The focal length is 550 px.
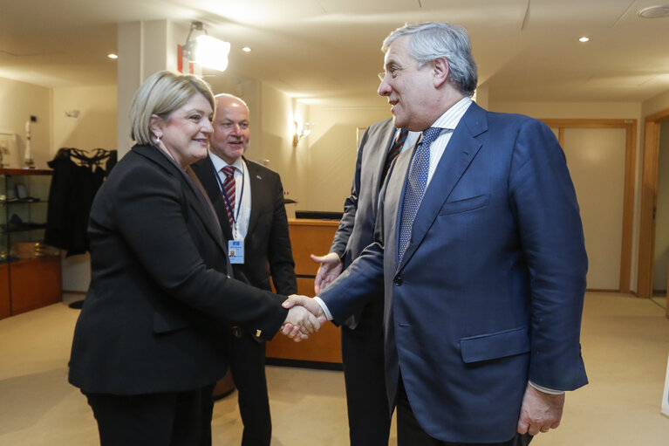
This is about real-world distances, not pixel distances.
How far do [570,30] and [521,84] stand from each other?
7.25 feet

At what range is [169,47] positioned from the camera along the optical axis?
4.14 metres

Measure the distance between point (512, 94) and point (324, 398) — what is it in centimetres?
510

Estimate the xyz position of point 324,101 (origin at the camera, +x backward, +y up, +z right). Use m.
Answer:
(-8.34, 1.83, -0.14)

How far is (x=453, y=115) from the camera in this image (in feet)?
4.65

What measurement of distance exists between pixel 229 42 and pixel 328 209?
447 centimetres

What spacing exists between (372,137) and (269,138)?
4.84 m

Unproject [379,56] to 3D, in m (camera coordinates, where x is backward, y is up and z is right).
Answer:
(-5.14, 1.55, 0.42)

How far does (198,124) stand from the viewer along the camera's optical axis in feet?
5.30

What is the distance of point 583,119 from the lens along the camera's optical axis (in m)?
7.77

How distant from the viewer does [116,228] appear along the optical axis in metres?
1.40

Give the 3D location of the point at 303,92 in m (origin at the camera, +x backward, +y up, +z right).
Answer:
(-7.41, 1.75, -0.42)

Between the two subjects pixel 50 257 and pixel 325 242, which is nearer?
pixel 325 242

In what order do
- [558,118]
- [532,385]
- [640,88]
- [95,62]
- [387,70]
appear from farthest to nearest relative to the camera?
[558,118] → [640,88] → [95,62] → [387,70] → [532,385]

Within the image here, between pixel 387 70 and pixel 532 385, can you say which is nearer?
pixel 532 385

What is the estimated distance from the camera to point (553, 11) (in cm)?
376

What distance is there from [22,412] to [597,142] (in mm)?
7550

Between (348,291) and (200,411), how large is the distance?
1.96ft

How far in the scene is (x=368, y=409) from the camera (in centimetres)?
202

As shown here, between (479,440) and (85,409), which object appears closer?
(479,440)

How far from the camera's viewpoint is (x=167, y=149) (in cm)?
158

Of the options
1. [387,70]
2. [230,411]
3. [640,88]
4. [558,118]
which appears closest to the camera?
[387,70]

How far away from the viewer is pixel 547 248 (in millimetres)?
1214
